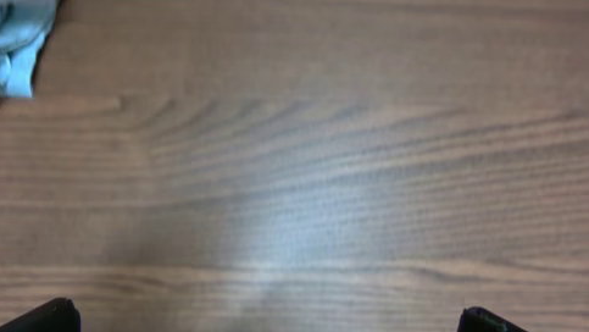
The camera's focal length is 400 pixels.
Question: how far away is the surface at column 268, row 203 from the camera in this shot
[cm]
Answer: 29 centimetres

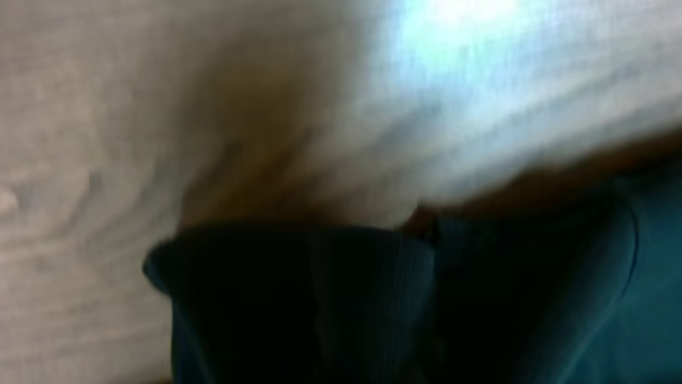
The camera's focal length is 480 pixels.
Question: how far away is the surface at column 512, row 24 from the camera in this shot
[cm]
Answer: 18 centimetres

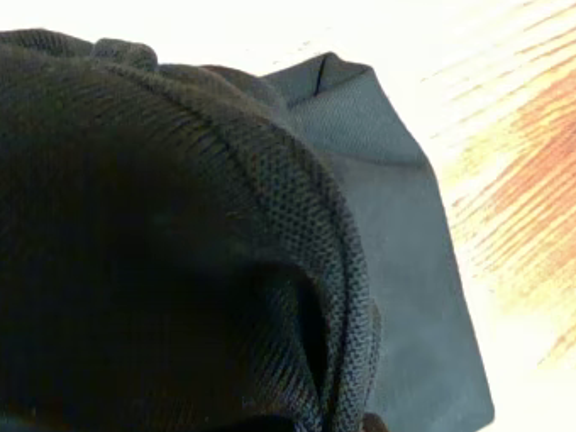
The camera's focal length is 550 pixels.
Question: how far away is the surface at column 473, row 109 from the camera in this shot
[cm]
Answer: 24 centimetres

